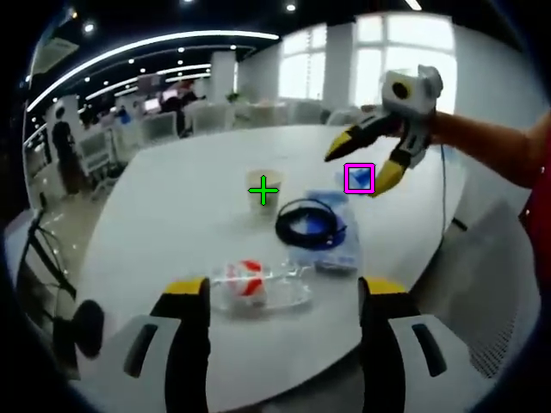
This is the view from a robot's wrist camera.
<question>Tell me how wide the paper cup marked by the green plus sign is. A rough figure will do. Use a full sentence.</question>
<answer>The breadth of the paper cup marked by the green plus sign is about 6 cm.</answer>
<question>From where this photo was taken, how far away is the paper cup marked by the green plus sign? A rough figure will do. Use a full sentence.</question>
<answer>From the viewpoint of this photo, the paper cup marked by the green plus sign is 32 cm away.</answer>
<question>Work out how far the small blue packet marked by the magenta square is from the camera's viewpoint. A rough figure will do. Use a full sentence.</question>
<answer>The camera sees the small blue packet marked by the magenta square at a depth of 50 cm.</answer>
